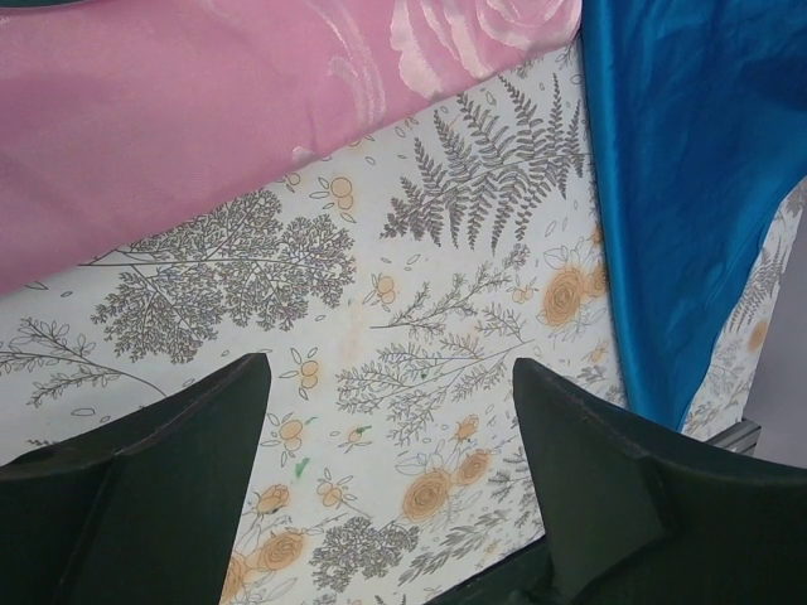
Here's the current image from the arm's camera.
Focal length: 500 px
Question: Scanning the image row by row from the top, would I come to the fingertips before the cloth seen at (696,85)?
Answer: no

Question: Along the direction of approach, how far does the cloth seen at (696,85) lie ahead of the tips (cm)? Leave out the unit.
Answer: 27.7

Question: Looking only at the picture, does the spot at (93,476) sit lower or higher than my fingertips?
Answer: lower

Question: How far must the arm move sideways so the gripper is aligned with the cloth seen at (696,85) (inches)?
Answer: right by 8.8

